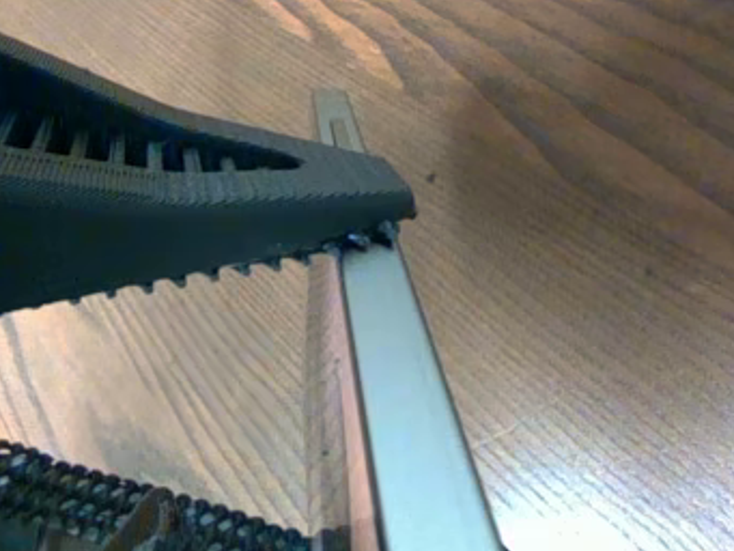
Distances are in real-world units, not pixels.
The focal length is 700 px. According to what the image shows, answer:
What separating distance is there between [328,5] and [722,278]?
200 mm

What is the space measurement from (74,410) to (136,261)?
0.32 metres

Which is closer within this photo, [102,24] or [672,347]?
[672,347]

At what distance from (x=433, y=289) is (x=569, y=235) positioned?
50 millimetres

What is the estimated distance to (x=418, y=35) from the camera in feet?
0.94

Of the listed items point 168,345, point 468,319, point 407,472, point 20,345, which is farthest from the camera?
point 20,345

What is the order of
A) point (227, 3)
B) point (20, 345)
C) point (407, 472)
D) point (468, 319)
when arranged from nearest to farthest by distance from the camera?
point (407, 472)
point (468, 319)
point (227, 3)
point (20, 345)

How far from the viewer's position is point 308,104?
0.31 m

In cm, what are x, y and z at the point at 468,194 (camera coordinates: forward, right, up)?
(26.1, 3.5, 2.9)

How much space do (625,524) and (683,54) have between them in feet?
0.47

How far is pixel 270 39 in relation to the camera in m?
0.33

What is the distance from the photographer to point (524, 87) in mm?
259

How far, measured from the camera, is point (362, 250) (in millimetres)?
90

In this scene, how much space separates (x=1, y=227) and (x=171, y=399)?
27.2 centimetres

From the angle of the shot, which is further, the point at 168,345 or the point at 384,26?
the point at 168,345

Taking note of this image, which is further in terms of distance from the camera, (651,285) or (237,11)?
(237,11)

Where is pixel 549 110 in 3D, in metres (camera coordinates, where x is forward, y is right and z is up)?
(0.252, 0.062, 0.057)

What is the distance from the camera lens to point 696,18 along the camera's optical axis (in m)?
0.23

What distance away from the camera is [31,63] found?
9.1 cm

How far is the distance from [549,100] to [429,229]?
0.198 ft

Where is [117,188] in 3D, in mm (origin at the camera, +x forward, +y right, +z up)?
(69, -26, 9)

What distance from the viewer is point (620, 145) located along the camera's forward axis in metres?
0.24

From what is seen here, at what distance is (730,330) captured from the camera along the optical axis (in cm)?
21.0
